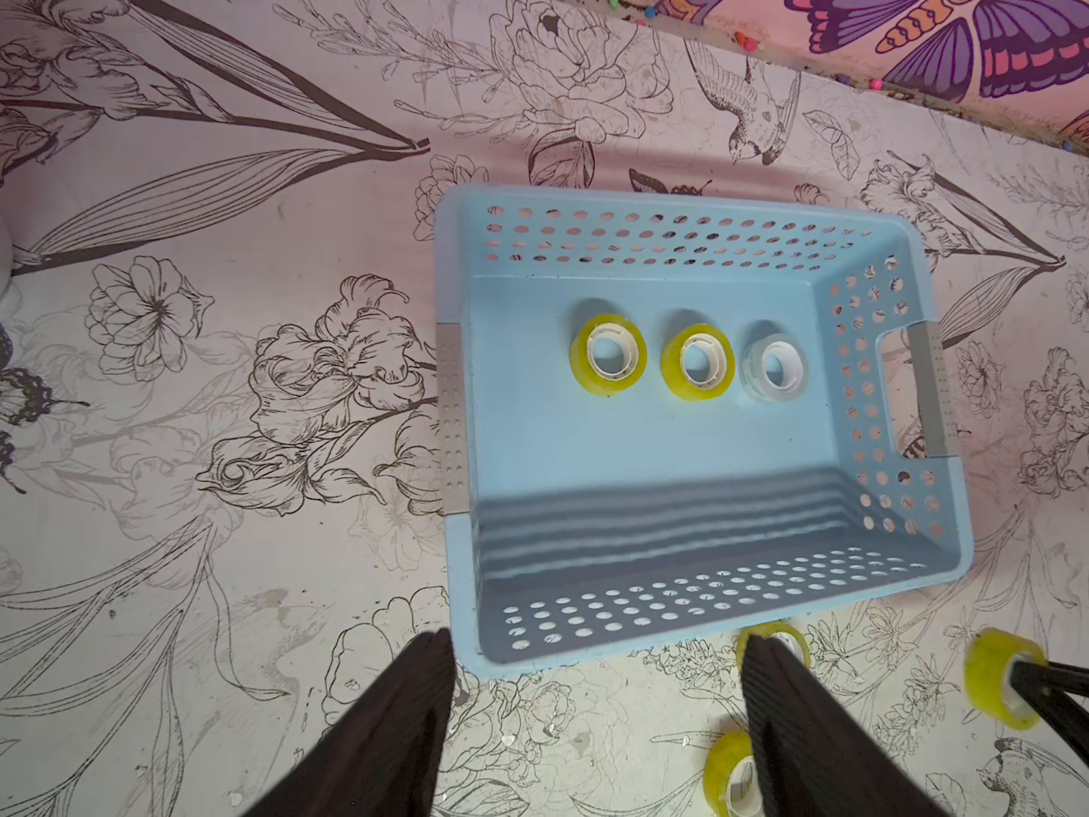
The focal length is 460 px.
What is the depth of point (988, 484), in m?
0.390
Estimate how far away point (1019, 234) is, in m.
0.442
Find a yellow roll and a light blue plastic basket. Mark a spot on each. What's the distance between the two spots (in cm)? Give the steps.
Yellow roll: pixel (698, 336), depth ≈ 31.2 cm
Light blue plastic basket: pixel (647, 518), depth ≈ 30.3 cm
Gap across the image ≈ 11.9 cm
Depth gap = 31.2 − 30.3 = 0.9 cm
Total distance = √(gap across the image² + depth gap²) = √(11.9² + 0.9²) = 11.9 cm
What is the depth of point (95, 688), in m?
0.220
